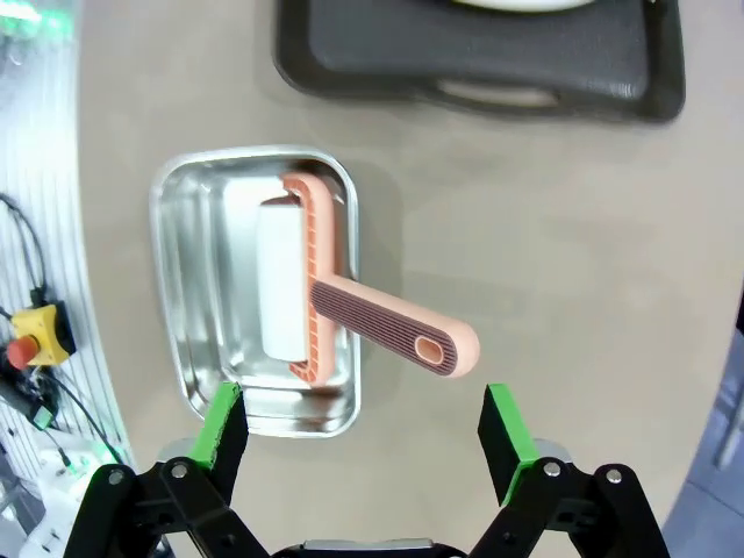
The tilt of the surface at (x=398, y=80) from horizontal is 47°.
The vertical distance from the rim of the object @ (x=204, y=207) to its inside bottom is 5.7 cm.
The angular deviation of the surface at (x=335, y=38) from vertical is 89°.
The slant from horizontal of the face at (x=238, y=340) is 5°.
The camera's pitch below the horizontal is 75°.
